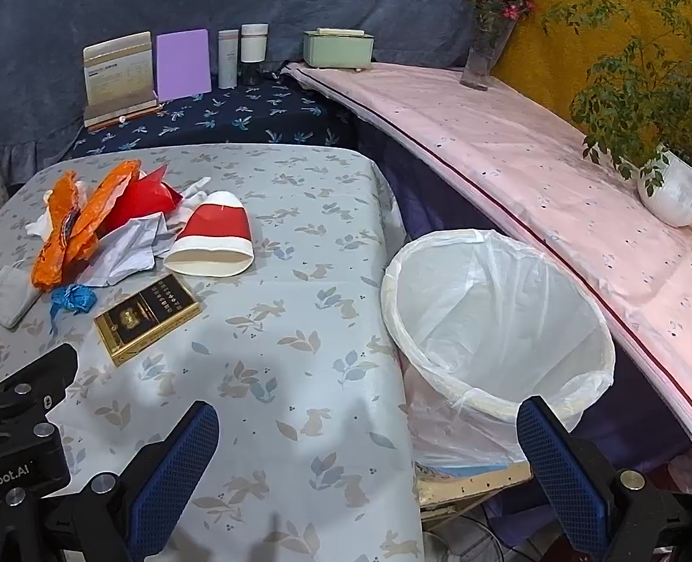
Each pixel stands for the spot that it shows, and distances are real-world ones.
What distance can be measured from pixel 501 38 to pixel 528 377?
109.6cm

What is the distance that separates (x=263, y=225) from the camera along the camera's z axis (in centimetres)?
40.8

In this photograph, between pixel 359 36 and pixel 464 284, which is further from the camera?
pixel 359 36

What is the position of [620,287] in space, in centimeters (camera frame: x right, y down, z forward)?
(31.4, 0.3, 33.8)

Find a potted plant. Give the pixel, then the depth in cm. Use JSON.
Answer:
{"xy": [671, 188], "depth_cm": 47.2}

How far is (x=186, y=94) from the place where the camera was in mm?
898

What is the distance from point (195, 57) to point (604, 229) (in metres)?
1.103

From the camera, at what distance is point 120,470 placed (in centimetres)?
19.7

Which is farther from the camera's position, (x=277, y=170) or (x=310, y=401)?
(x=277, y=170)

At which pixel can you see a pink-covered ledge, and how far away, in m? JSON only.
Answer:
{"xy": [575, 212], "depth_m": 0.465}

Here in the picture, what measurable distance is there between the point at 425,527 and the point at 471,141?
0.880 m

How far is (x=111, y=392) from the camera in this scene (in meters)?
0.240

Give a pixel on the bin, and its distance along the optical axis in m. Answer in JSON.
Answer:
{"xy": [499, 331], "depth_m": 0.474}

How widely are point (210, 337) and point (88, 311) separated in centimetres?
14.2

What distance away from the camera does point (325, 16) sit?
0.941 meters

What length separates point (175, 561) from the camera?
0.160 meters

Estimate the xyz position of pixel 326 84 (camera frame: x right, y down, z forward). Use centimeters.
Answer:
(-5.4, -49.0, 82.2)

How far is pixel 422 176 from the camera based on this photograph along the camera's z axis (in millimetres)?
786

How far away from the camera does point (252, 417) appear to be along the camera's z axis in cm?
24.3

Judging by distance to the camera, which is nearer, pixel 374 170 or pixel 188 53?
pixel 374 170

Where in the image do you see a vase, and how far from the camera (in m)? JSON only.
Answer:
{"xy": [480, 56], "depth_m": 0.984}
